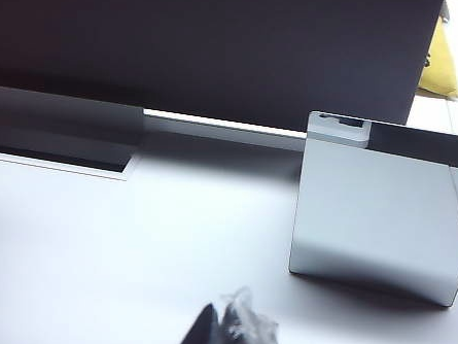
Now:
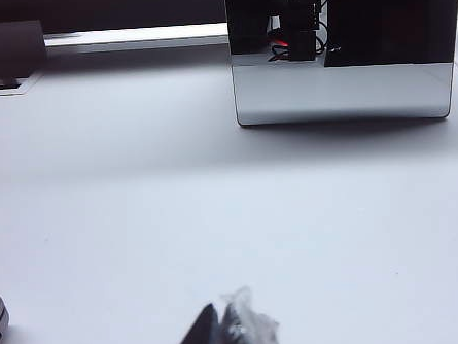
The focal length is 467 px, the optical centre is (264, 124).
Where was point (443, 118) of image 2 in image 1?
[446, 308]
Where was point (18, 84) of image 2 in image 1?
[122, 167]
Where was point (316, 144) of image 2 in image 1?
[343, 311]
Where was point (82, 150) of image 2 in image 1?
[171, 268]
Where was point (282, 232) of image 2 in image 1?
out of view
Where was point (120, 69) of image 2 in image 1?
[202, 164]
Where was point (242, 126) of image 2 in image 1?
[290, 272]
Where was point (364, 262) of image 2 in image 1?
out of view
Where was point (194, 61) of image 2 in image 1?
[261, 168]
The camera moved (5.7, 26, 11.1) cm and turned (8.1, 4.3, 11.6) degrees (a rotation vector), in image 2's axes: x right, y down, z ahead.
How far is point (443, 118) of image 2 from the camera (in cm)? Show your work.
Match in image 1: (446, 308)
Lens distortion: small
Corrected for the turn = (446, 308) rotated by (-8.1, -4.3, -11.6) degrees = (457, 342)
Shift in y = 342 − 118 = 224 px
Pixels from centre = 342 − 124 = 218 px
Depth = (focal length × move down − pixels from centre × move ahead) / shift = (467 × 26 − 218 × 11.1) / 224 = (12142 − 2419.8) / 224 = 9722.2 / 224 = 43.4 cm
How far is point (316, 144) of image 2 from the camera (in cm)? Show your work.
Match in image 1: (343, 311)
Lens distortion: small
Corrected for the turn = (343, 311) rotated by (-8.1, -4.3, -11.6) degrees = (356, 371)
Shift in y = 371 − 144 = 227 px
Pixels from centre = 371 − 124 = 247 px
Depth = (focal length × move down − pixels from centre × move ahead) / shift = (467 × 26 − 247 × 11.1) / 227 = (12142 − 2741.7) / 227 = 9400.3 / 227 = 41.4 cm
